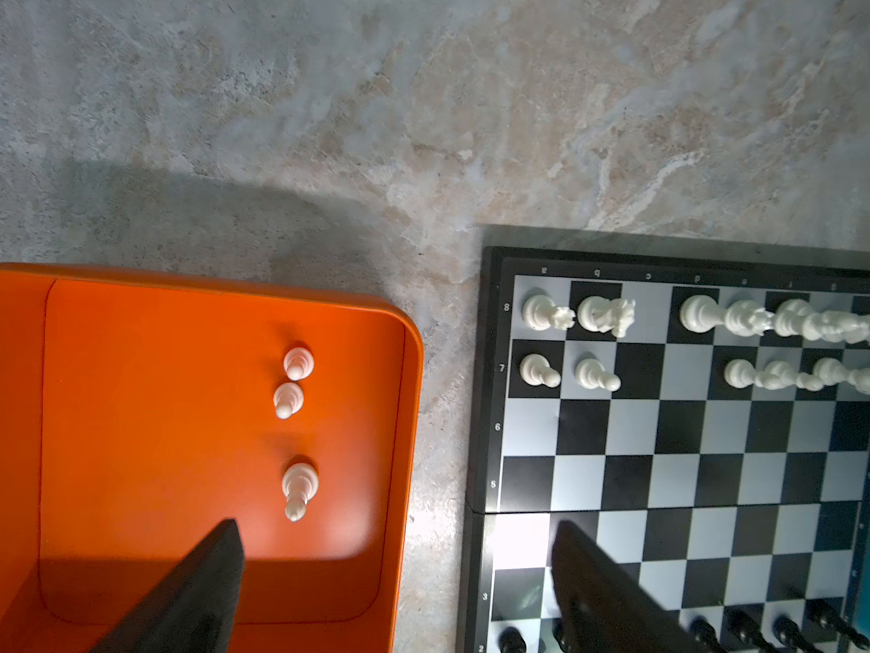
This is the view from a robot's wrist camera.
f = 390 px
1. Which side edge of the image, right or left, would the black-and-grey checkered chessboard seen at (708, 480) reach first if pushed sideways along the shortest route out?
Right.
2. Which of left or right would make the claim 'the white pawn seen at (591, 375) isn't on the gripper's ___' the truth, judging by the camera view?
Left.
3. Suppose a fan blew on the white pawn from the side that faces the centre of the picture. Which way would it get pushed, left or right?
Right.
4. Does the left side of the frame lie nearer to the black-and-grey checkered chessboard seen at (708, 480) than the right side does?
No.
